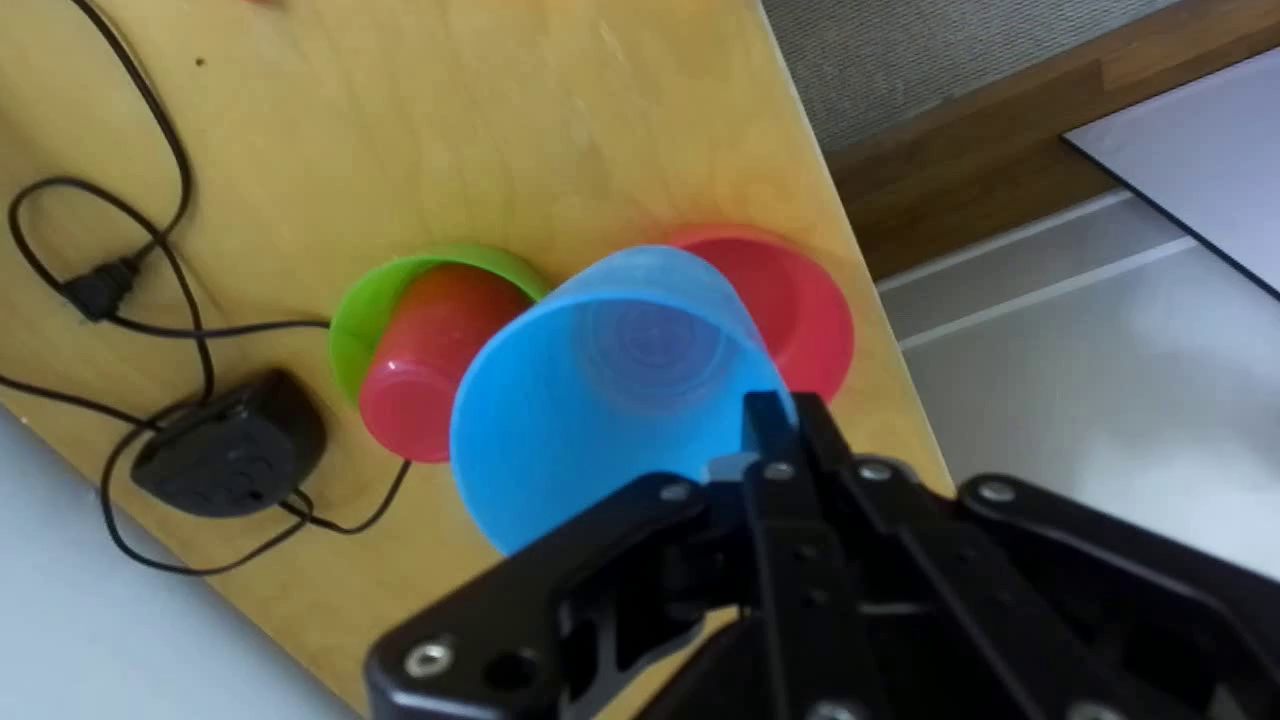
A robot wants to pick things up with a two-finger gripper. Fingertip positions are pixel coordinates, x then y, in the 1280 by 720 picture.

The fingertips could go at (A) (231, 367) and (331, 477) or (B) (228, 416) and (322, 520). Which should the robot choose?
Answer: A

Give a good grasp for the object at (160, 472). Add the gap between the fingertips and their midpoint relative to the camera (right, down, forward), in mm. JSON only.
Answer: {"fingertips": [[172, 399], [312, 484]], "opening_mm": 88, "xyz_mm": [-229, 46, 421]}

